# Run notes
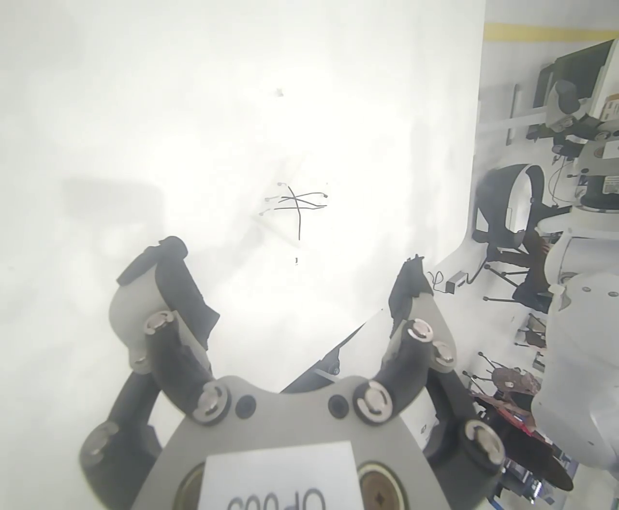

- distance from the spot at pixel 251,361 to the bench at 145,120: 0.316 meters
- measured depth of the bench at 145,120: 0.195 meters
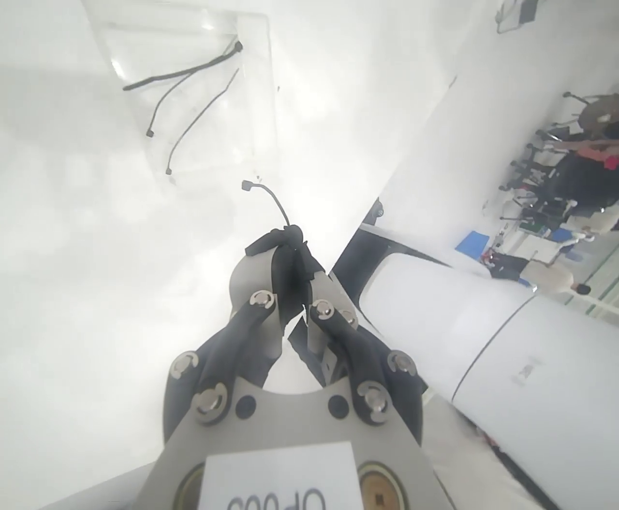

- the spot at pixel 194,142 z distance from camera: 0.177 meters
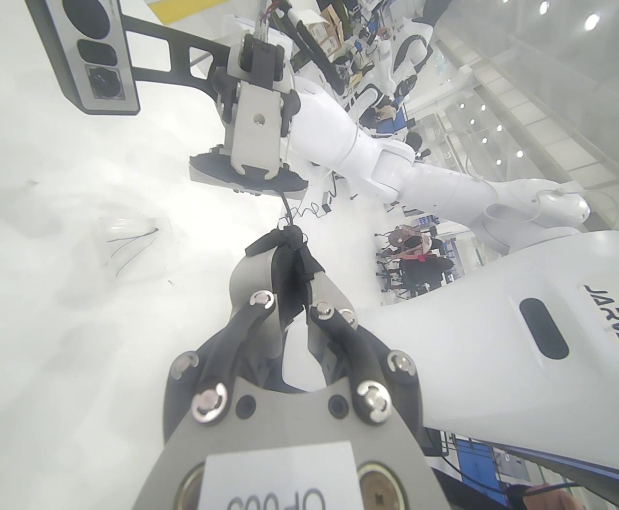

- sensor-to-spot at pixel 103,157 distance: 0.342 meters
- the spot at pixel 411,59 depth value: 1.752 meters
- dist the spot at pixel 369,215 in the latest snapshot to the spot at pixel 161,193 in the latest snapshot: 4.537 meters
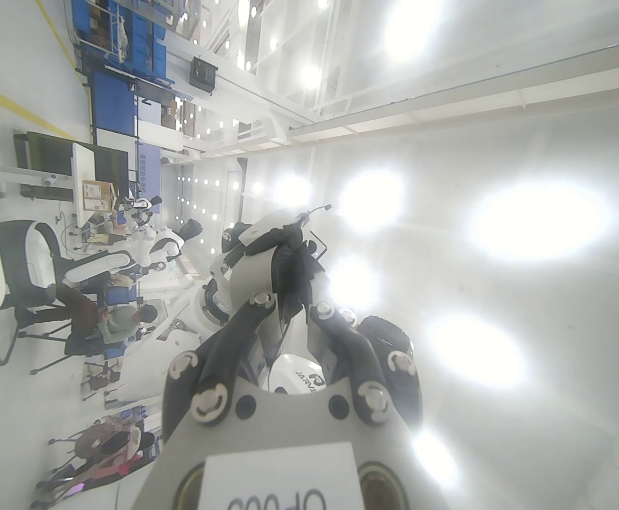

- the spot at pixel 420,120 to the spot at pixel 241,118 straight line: 4.354 meters
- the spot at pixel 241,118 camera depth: 5.792 meters
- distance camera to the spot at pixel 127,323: 2.771 meters
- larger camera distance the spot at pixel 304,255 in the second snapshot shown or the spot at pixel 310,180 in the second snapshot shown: the spot at pixel 310,180 in the second snapshot shown
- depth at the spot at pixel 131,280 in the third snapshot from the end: 0.199 meters
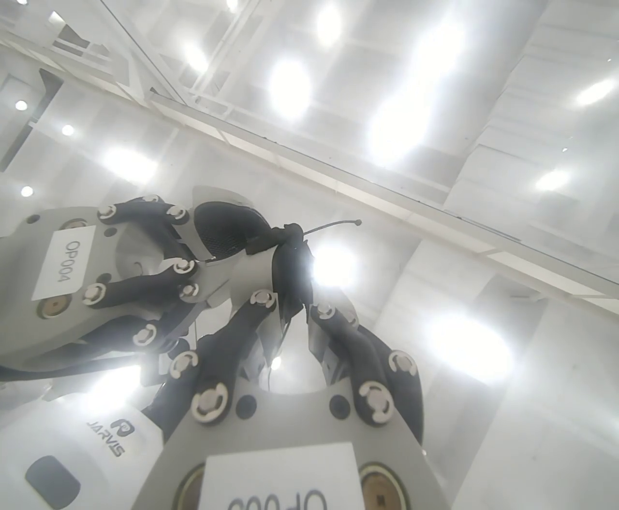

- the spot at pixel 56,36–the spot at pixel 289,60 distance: 4.741 meters
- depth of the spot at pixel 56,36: 4.373 meters
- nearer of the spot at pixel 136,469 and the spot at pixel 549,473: the spot at pixel 136,469
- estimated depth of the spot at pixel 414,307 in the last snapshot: 4.854 meters
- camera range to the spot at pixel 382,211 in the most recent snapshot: 4.911 meters
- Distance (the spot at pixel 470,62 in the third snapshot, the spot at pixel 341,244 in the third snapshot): 6.025 meters
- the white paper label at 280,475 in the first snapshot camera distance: 0.047 meters
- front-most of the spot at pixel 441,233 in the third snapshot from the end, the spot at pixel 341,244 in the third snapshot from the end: the spot at pixel 341,244 in the third snapshot from the end
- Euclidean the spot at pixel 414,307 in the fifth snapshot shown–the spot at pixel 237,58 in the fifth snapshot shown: 6.703 meters
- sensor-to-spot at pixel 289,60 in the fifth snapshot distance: 4.731 meters
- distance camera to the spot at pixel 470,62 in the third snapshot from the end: 5.091 meters
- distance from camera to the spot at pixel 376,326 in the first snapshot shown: 1.699 meters
